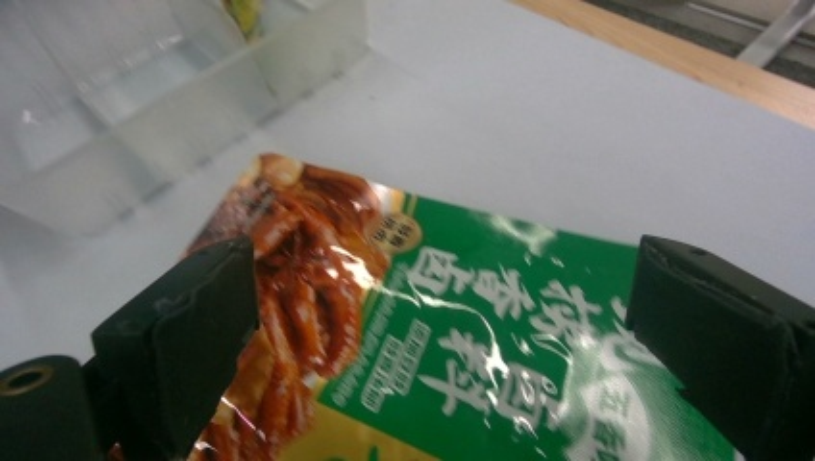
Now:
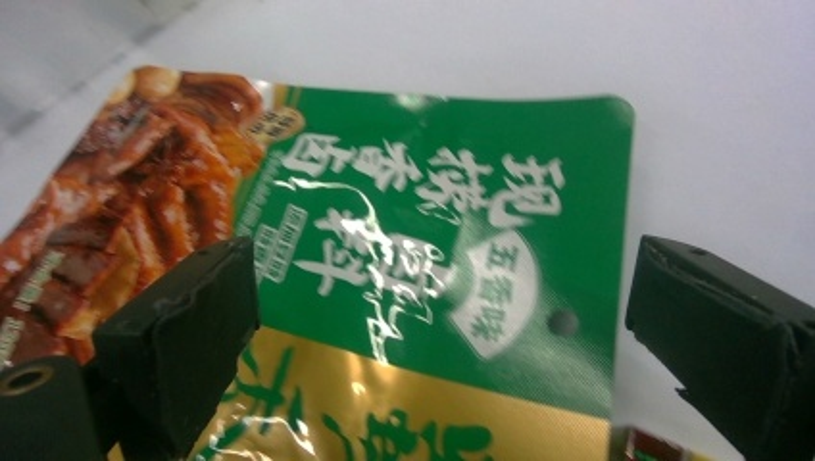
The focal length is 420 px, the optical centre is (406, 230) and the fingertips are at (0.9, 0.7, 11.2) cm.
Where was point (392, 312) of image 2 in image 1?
[511, 441]
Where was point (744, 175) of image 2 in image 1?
out of view
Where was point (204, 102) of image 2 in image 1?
[326, 198]
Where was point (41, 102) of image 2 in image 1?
[172, 173]
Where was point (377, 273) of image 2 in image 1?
[497, 400]
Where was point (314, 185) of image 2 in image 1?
[437, 303]
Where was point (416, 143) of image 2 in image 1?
[527, 271]
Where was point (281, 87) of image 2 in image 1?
[398, 193]
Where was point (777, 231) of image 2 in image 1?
out of view
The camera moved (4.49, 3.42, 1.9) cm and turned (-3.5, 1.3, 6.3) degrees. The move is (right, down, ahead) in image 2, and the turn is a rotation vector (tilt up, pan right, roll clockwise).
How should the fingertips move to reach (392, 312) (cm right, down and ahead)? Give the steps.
Match in image 1: (511, 441)
Lens distortion: small
Corrected for the turn = (511, 441) rotated by (3.5, -1.3, -6.3) degrees = (519, 397)
Shift in x = 519 − 392 = 127 px
Pixels from centre = 519 − 406 = 113 px
Depth = (focal length × move right − pixels from centre × move ahead) / shift = (420 × 4.49 − 113 × 1.9) / 127 = (1885.8 − 214.7) / 127 = 1671.1 / 127 = 13.2 cm
Right of the camera = (x − centre x) × depth / focal length = (392 − 406) × 13.2 / 420 = -0.4 cm
Down from the camera = (y − centre y) × depth / focal length = (312 − 230) × 13.2 / 420 = 2.6 cm
From the fingertips = (right, down, depth) − fingertips = (-0.4, 2.6, 13.2) − (0.9, 0.7, 11.2) = (-1.3, 1.9, 2.0) cm
If I closed now, would that point be between the fingertips? no
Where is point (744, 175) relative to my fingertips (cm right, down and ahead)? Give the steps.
Match in image 1: out of view, so can't triangulate
Depth ≈ 14.5 cm
Right of the camera = (x − centre x) × depth / focal length = (744 − 406) × 14.5 / 420 = 11.7 cm
Down from the camera = (y − centre y) × depth / focal length = (175 − 230) × 14.5 / 420 = -1.9 cm
From the fingertips = (right, down, depth) − fingertips = (11.7, -1.9, 14.5) − (0.9, 0.7, 11.2) = (10.8, -2.6, 3.3) cm
If I closed now, would that point be between the fingertips? no
